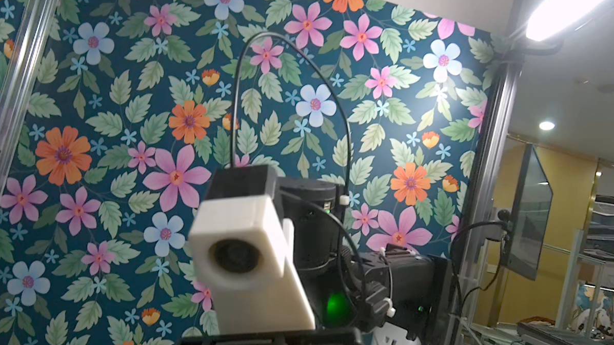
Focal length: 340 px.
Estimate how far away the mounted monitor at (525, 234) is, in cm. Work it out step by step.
Physical size ≈ 20.1 cm
Endpoints: (518, 273), (540, 163)
Apparent size = √((540 − 518)² + (273 − 163)²) = 112 px
Distance from the camera = focal length × physical size ÷ apparent size = 340 × 20.1 ÷ 112 = 61.0 cm
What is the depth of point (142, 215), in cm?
74.3
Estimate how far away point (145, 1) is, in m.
0.749
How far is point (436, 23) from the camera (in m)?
0.762
